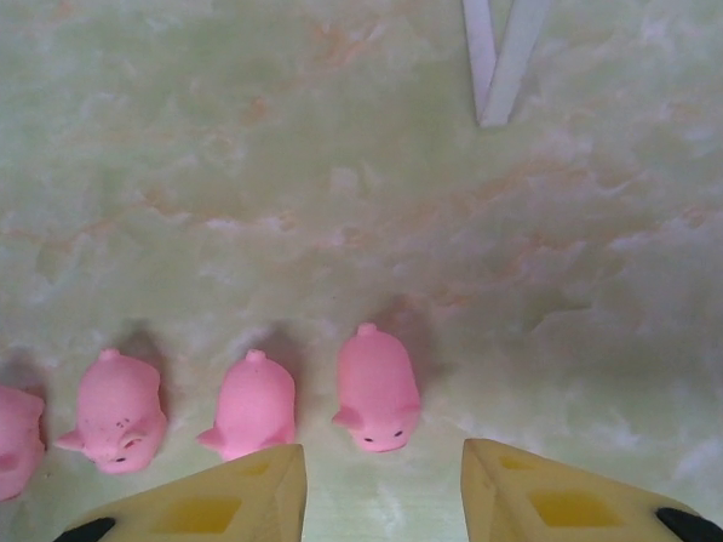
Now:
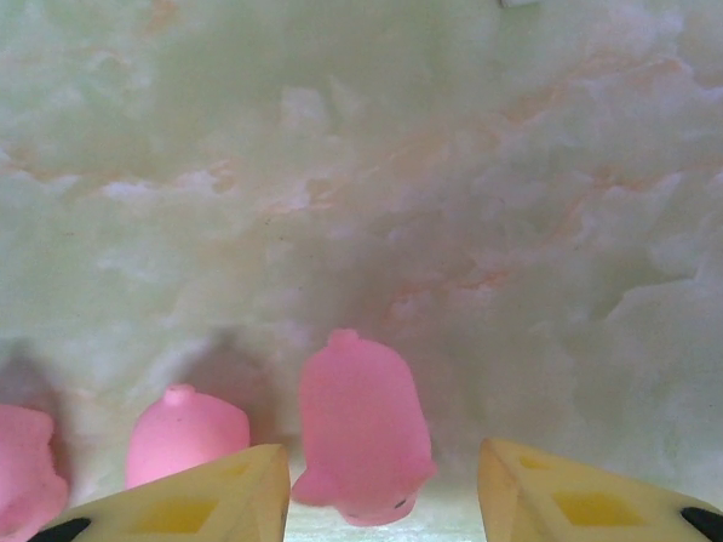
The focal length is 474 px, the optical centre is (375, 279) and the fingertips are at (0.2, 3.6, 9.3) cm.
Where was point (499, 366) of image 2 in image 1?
[462, 358]
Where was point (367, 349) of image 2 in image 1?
[382, 338]
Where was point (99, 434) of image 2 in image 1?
[190, 386]
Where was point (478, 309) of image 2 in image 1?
[450, 320]
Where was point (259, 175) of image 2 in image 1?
[312, 222]
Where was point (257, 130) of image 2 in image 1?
[313, 193]
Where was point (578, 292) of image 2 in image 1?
[515, 313]
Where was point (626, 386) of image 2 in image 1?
[543, 377]
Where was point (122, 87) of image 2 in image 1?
[225, 158]
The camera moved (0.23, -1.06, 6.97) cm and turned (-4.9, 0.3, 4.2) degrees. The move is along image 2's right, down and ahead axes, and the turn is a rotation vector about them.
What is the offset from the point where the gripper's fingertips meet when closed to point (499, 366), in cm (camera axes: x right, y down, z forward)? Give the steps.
Match in image 1: (462, 358)
Lens distortion: small
Without the rotation = (462, 358) rotated by (4.9, -0.3, -4.2) degrees = (463, 310)
Parallax in y = 310 - 366 = -56 px
Pixels from centre = 310 - 279 = 31 px
Depth = (focal length * move down - pixels from centre * move ahead) / parallax = (474 * (-1.06) - 31 * 6.97) / (-56) = (-502.44 - 216.07) / (-56) = -718.51 / (-56) = 12.8 cm
Right of the camera = (x - centre x) * depth / focal length = (499 - 375) * 12.8 / 474 = 3.3 cm
Down from the camera = (y - centre y) * depth / focal length = (366 - 279) * 12.8 / 474 = 2.3 cm
From the fingertips = (right, down, depth) - fingertips = (3.3, 2.3, 12.8) - (0.2, 3.6, 9.3) = (3.1, -1.3, 3.5) cm
Between the fingers? no
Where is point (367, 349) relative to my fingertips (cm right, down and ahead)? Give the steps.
Match in image 1: (382, 338)
Lens distortion: small
Without the rotation = (382, 338) rotated by (4.9, -0.3, -4.2) degrees = (382, 297)
Parallax in y = 297 - 349 = -52 px
Pixels from centre = 297 - 279 = 18 px
Depth = (focal length * move down - pixels from centre * move ahead) / parallax = (474 * (-1.06) - 18 * 6.97) / (-52) = (-502.44 - 125.46) / (-52) = -627.9 / (-52) = 12.1 cm
Right of the camera = (x - centre x) * depth / focal length = (367 - 375) * 12.1 / 474 = -0.2 cm
Down from the camera = (y - centre y) * depth / focal length = (349 - 279) * 12.1 / 474 = 1.8 cm
From the fingertips = (right, down, depth) - fingertips = (-0.2, 1.8, 12.1) - (0.2, 3.6, 9.3) = (-0.4, -1.8, 2.8) cm
Between the fingers? no
